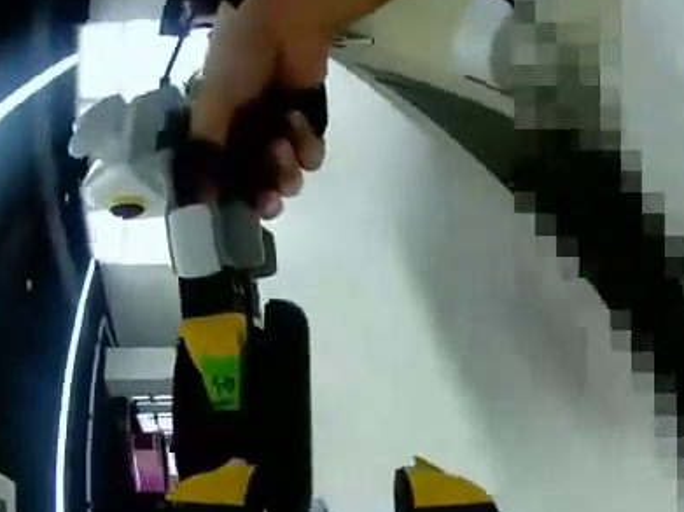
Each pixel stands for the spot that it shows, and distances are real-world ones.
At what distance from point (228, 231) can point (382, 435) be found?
191 mm

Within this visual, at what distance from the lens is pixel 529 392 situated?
0.139 metres

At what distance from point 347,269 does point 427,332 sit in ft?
0.413

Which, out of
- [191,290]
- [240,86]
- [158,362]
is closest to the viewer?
[191,290]

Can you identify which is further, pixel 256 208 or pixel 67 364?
pixel 67 364

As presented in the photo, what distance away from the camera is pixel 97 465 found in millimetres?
4048

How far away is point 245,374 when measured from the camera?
134mm

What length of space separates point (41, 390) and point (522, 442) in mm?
4366

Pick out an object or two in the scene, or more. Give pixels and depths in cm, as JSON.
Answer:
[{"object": "white table", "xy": [459, 324], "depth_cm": 18.8}]

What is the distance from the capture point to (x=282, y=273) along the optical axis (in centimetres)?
52.6

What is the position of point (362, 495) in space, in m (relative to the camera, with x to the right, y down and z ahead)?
(0.020, 0.204, 0.268)

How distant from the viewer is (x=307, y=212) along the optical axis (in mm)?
430

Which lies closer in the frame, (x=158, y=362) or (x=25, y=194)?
(x=25, y=194)

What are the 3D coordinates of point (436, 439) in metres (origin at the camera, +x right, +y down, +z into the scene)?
(0.057, 0.107, 0.193)

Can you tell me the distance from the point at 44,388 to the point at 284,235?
13.553 feet

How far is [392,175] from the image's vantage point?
0.257 metres

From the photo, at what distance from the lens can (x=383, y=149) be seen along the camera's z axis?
270 mm

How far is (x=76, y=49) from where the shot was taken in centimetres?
304.1
